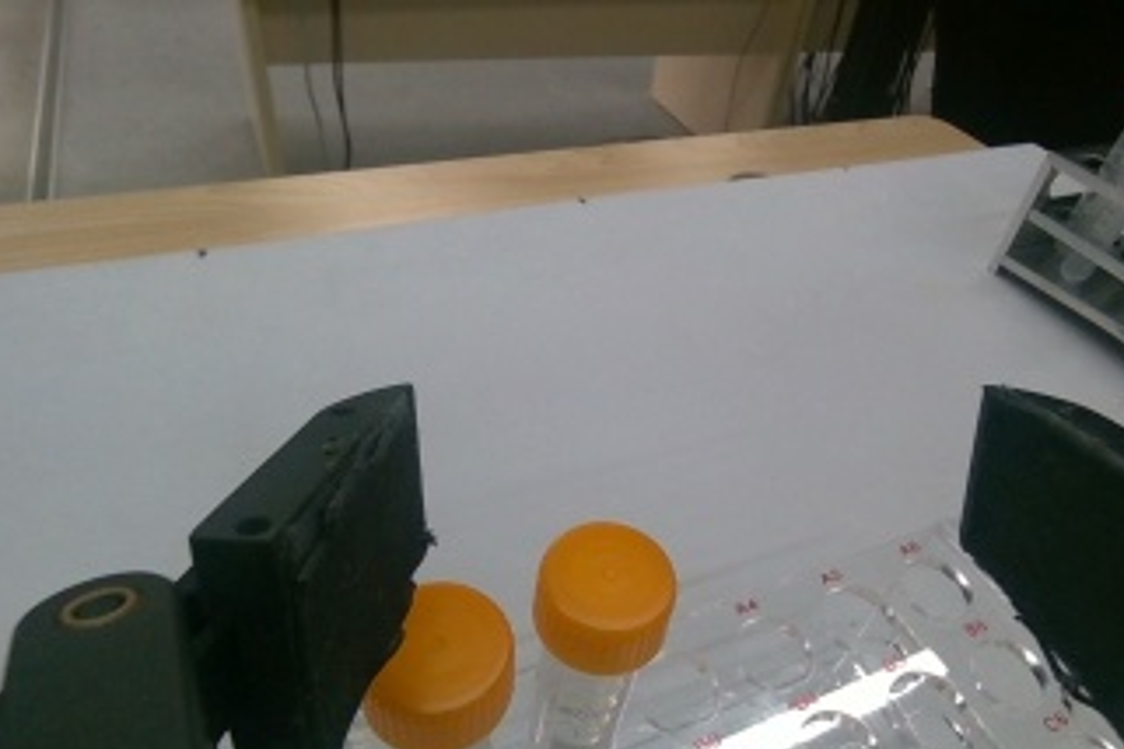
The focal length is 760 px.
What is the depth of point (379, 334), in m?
0.333
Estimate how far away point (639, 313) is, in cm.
36.9
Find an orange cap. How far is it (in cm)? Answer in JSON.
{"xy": [607, 582], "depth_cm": 11.1}
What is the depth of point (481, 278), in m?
0.372
